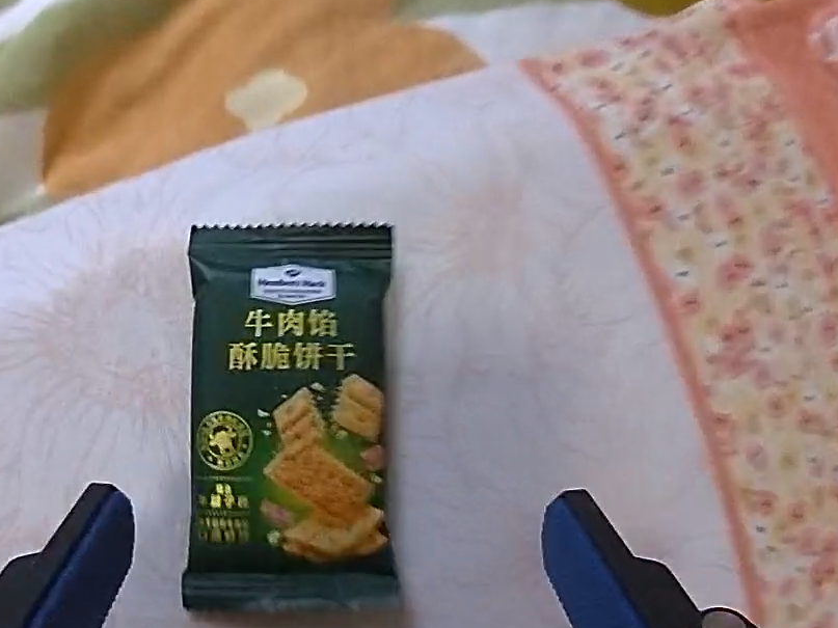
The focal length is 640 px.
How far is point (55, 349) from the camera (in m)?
0.156
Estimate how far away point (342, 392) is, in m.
0.152
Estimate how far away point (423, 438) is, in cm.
15.8
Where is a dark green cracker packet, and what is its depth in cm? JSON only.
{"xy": [291, 328], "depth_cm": 15.4}
